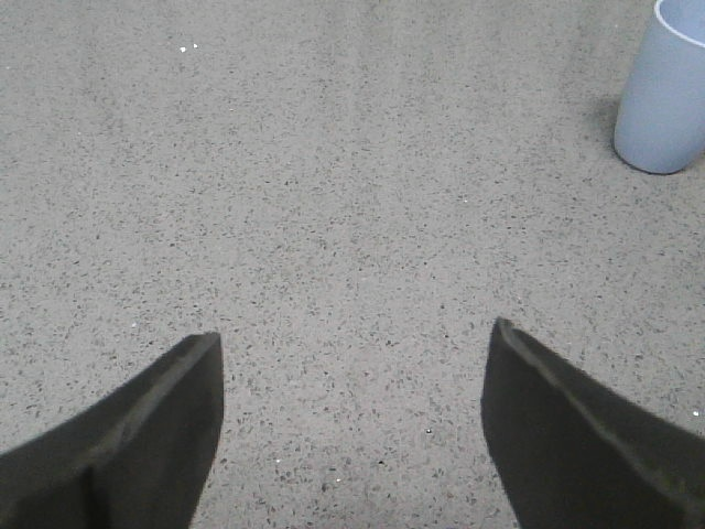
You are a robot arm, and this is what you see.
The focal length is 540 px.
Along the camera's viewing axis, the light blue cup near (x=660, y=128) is 36.3 cm out.
